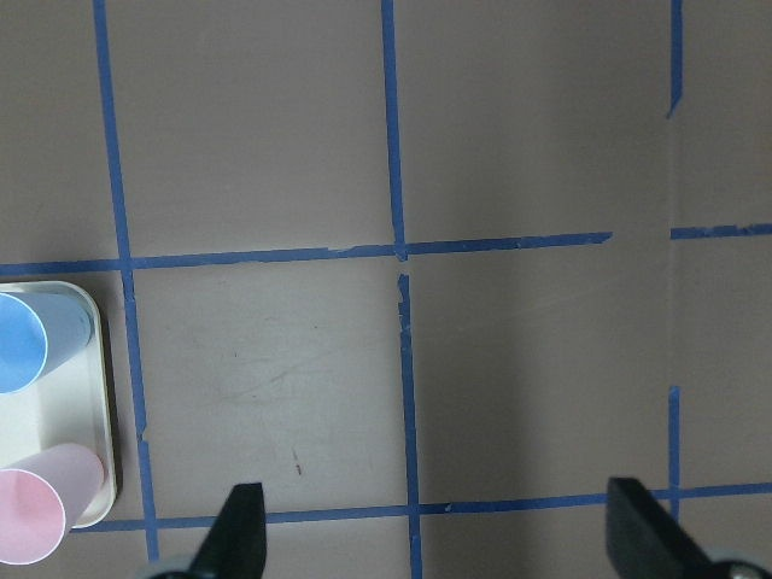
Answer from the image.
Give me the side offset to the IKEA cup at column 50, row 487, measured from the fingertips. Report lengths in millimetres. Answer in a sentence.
The off-center distance of the IKEA cup at column 50, row 487 from the gripper centerline is 294 millimetres to the left.
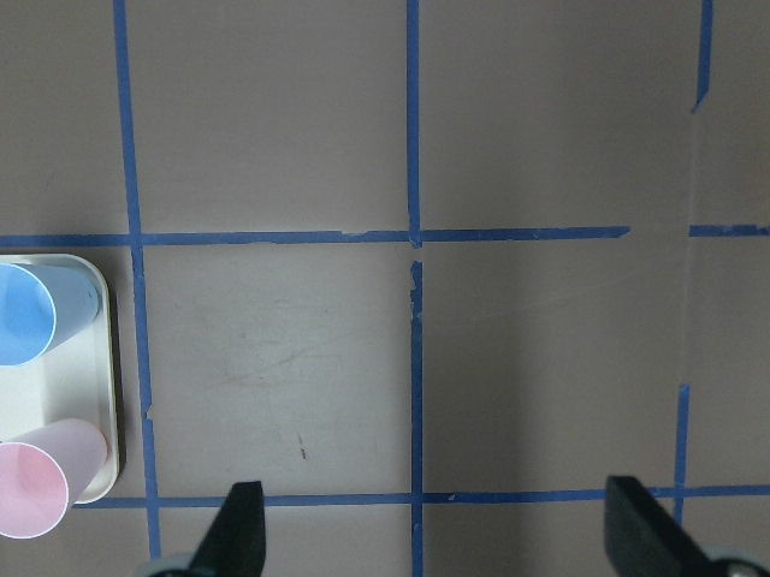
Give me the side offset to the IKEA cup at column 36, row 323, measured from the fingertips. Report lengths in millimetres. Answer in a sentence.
The off-center distance of the IKEA cup at column 36, row 323 from the gripper centerline is 300 millimetres to the left.
